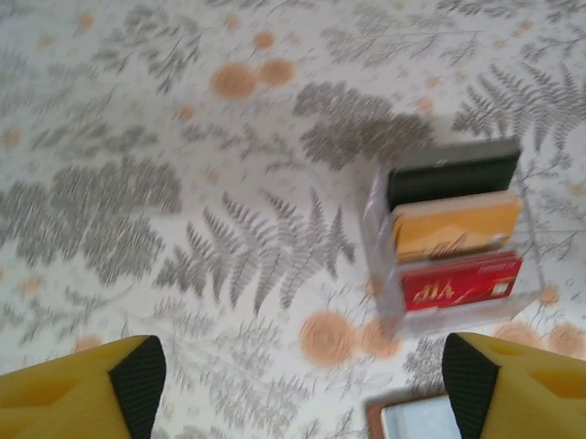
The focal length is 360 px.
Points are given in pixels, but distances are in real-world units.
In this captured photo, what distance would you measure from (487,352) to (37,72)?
0.402 m

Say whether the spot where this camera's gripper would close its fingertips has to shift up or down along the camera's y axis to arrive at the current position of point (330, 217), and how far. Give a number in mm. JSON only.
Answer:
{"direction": "up", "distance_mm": 37}

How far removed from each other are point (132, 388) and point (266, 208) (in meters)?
0.222

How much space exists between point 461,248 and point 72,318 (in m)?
0.288

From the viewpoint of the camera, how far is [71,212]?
0.285 meters

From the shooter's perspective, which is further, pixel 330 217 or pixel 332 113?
pixel 332 113

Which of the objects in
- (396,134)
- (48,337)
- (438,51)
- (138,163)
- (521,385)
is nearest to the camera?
(521,385)

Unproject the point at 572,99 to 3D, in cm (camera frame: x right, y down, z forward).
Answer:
(26.8, -11.7, 34.2)

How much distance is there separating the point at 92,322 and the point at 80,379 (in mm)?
227

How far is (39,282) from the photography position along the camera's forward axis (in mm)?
268

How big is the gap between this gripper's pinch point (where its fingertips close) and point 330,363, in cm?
18.5

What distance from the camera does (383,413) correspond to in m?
0.249

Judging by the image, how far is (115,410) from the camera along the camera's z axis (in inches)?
2.82

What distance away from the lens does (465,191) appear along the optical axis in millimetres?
243

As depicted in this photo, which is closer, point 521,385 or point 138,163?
point 521,385

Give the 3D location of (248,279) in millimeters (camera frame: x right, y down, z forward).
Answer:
(-37, 46, 277)

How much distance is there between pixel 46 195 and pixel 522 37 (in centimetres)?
47.1

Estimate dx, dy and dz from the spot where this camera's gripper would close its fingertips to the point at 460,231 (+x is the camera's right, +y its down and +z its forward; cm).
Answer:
(11.0, -2.6, 14.9)

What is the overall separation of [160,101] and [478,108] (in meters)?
0.294

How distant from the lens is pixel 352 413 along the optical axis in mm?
254

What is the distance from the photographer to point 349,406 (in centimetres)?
25.5

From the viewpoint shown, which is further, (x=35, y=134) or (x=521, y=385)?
(x=35, y=134)

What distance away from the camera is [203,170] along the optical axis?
0.987 ft

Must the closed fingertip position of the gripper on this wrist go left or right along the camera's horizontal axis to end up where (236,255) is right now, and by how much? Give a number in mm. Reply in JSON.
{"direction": "left", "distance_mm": 49}

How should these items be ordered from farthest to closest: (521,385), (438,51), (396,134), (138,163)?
1. (438,51)
2. (396,134)
3. (138,163)
4. (521,385)

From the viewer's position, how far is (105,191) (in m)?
0.291

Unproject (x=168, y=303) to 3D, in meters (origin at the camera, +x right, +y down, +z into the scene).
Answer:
(-0.097, 0.063, 0.269)
